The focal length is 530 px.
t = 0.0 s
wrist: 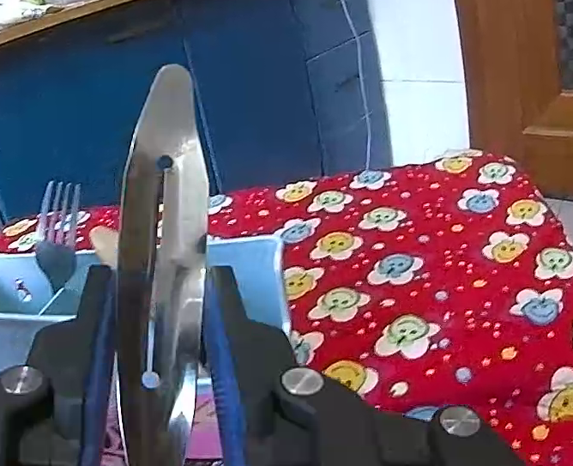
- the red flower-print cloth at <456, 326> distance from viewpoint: 31.2 centimetres
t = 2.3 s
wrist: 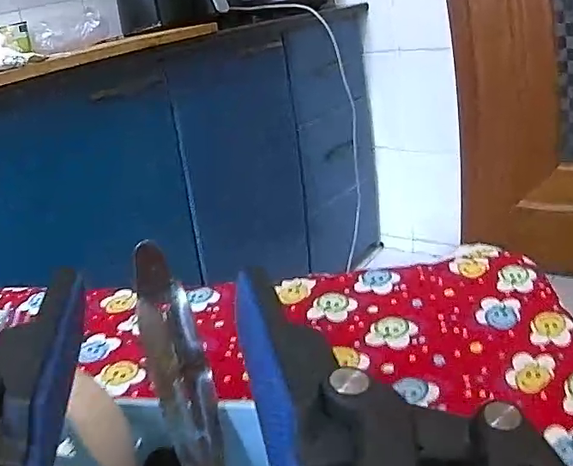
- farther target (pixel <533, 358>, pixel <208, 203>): Pixel <208, 203>
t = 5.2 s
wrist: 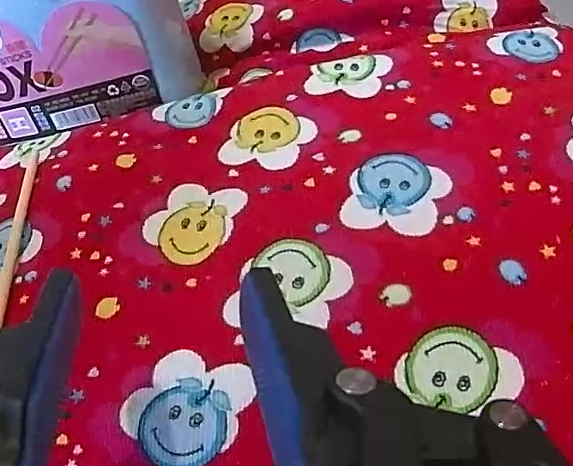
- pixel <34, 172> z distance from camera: 22.3 centimetres
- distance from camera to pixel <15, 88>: 23.5 centimetres
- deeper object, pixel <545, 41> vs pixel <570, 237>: Pixel <545, 41>
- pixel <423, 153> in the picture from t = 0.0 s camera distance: 166.6 centimetres
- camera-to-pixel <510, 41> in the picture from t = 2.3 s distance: 121.6 centimetres
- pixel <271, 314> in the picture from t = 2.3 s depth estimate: 10.7 centimetres
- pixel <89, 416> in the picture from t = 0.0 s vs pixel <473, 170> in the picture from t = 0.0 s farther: Pixel <473, 170> in the picture from t = 0.0 s
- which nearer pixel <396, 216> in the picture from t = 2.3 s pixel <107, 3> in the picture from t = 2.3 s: Pixel <107, 3> in the picture from t = 2.3 s
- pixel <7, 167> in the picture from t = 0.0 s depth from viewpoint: 74.1 centimetres
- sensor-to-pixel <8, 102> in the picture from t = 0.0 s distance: 71.6 centimetres
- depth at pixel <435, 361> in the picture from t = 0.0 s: 29.1 centimetres
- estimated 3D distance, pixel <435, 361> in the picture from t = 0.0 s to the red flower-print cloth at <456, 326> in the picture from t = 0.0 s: 3.2 centimetres
